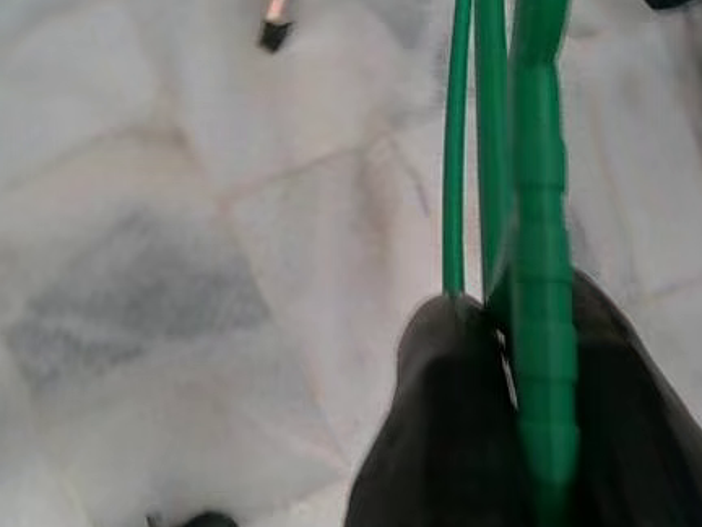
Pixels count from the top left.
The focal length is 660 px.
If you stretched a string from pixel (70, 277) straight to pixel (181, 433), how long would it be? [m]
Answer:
0.190 meters
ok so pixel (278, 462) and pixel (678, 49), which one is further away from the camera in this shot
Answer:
pixel (678, 49)
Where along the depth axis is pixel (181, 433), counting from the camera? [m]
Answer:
0.656 meters
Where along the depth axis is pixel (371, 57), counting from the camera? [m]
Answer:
0.748 meters
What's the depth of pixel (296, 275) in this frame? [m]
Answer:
0.697 meters
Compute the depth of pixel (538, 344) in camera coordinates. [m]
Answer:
0.060 meters
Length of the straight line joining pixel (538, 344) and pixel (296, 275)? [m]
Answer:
0.642 meters
